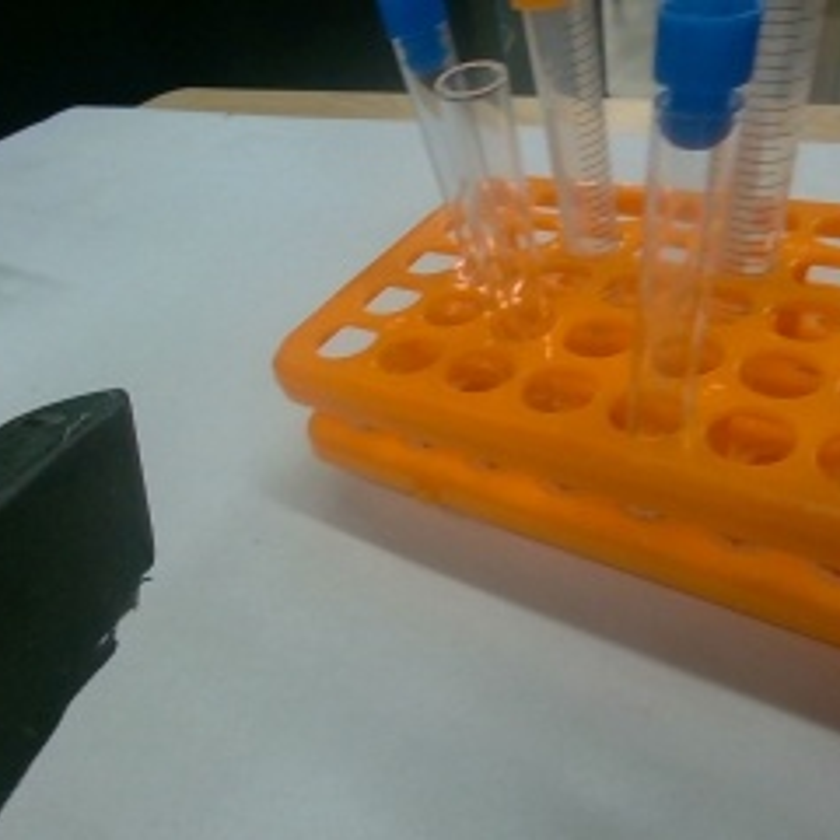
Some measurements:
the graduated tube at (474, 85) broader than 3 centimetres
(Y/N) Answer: N
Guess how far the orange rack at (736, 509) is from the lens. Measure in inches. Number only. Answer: 6.0
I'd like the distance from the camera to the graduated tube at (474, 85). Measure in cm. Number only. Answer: 15.9
